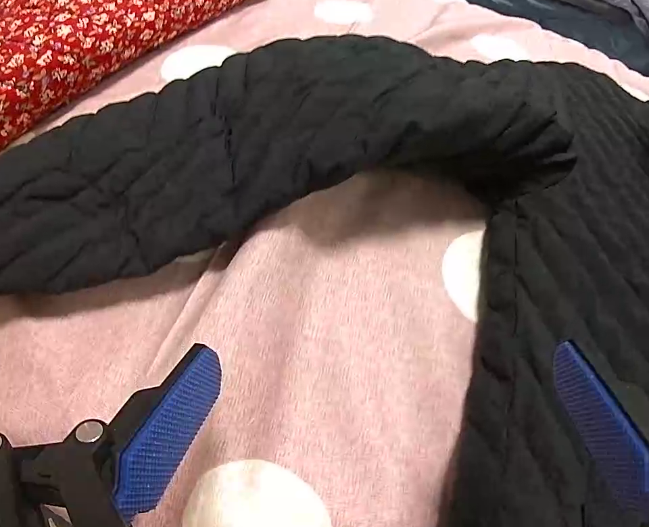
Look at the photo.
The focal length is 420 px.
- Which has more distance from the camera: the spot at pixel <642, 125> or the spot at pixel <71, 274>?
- The spot at pixel <642, 125>
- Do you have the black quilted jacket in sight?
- Yes
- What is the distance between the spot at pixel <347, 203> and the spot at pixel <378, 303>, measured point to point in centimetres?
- Roughly 6.9 cm
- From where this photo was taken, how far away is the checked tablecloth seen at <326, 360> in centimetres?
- No checked tablecloth visible
